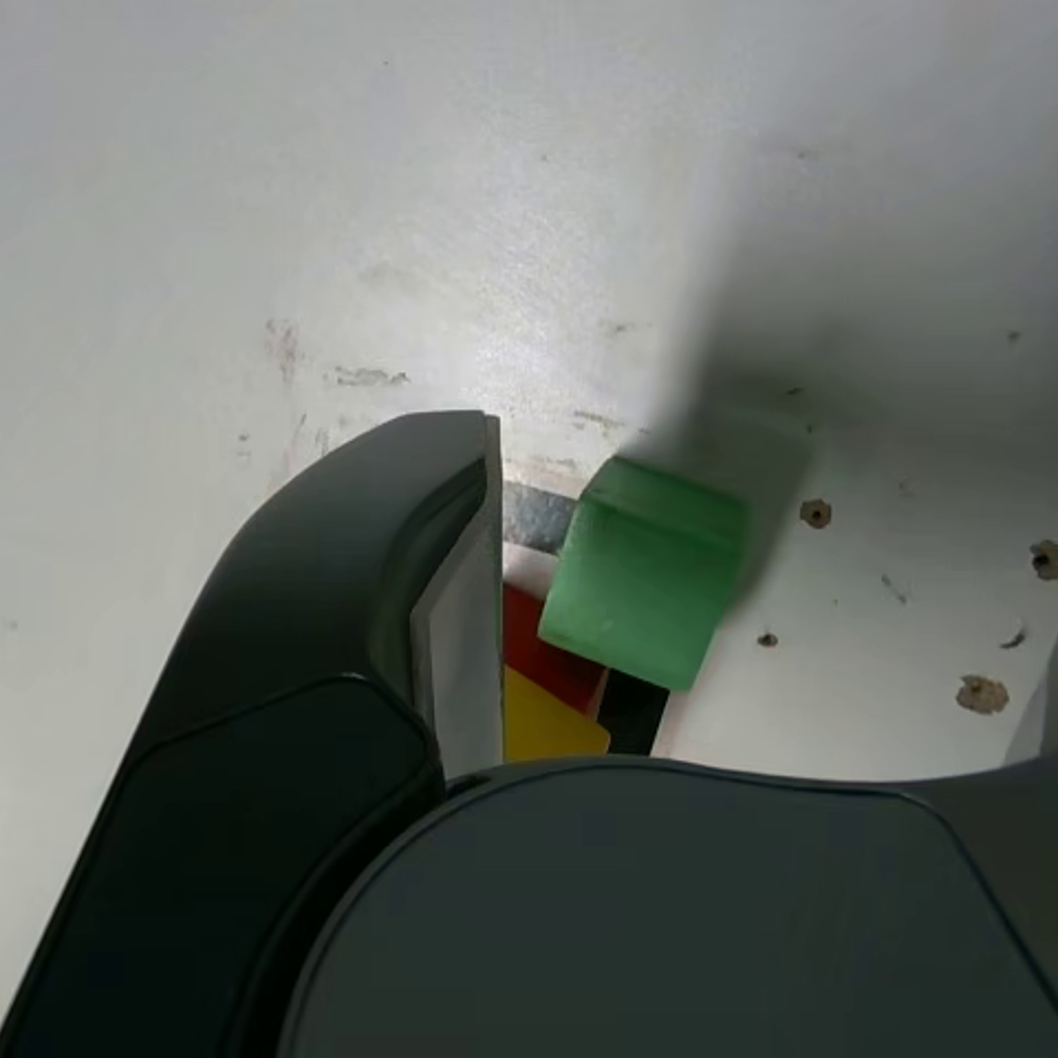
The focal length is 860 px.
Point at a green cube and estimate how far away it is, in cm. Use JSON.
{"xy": [655, 545], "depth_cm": 19.7}
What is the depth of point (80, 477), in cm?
29.6
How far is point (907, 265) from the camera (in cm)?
19.4
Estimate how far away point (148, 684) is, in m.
0.318
